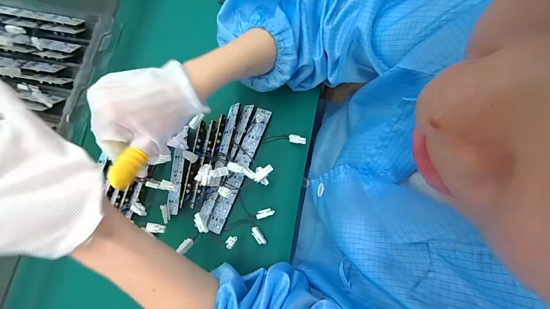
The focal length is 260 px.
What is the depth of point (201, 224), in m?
0.305
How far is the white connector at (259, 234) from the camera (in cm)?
35.3
